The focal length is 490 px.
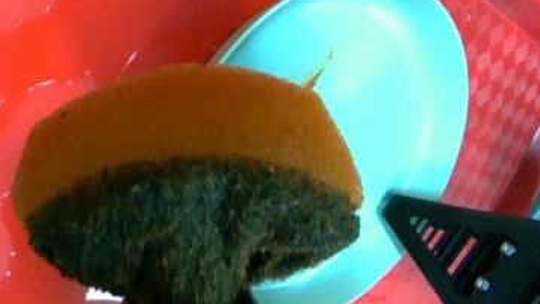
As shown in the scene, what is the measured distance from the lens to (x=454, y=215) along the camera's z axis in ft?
0.882

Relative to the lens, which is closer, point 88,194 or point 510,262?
point 88,194

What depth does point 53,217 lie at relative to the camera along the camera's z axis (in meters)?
0.072

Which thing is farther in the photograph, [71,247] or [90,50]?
[90,50]

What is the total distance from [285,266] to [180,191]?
0.106ft

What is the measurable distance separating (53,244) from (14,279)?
5.40 inches

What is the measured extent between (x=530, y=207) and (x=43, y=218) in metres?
0.392

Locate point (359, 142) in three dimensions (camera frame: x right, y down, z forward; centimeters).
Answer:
(4.6, -0.5, 27.2)

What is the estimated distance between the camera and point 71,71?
16.8cm

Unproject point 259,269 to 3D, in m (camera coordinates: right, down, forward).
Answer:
(-0.002, 0.020, 0.085)

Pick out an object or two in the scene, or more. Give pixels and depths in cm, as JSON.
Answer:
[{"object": "sponge", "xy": [189, 189], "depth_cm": 6.8}, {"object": "plate", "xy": [389, 91], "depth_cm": 27.0}]

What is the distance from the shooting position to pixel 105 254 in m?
0.073

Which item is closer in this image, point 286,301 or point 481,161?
point 286,301

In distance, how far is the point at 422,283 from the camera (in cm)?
37.9

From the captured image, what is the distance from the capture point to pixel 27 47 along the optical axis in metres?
0.156

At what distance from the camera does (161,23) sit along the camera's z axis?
0.182 metres

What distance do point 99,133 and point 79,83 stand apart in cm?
11.0

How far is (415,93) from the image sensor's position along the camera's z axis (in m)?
0.281
